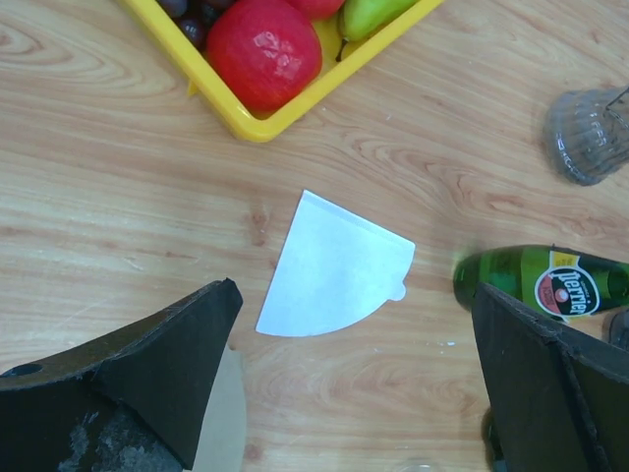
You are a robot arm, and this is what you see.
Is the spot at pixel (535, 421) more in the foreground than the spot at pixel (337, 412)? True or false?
True
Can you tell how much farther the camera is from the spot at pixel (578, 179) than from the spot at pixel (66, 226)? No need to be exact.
Around 0.15 m
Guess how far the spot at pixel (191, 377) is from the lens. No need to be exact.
Around 0.12 m
